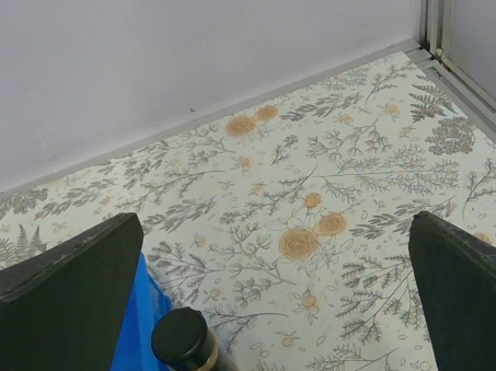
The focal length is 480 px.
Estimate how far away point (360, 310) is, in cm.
42.6
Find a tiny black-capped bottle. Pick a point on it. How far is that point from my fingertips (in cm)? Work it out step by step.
Where the fingertips would meet: at (272, 223), depth ≈ 14.9 cm
Tiny black-capped bottle: at (184, 343), depth ≈ 32.5 cm
Forward = object depth - fingertip depth = 32.5 - 14.9 = 17.6 cm
Right of the fingertips ≈ -6.1 cm
Down from the fingertips ≈ 10.4 cm
Total distance = sqrt(forward^2 + right^2 + down^2) = sqrt(17.6^2 + (-6.1)^2 + 10.4^2) = 21.3 cm
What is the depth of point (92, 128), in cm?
63.4
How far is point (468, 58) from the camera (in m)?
0.66
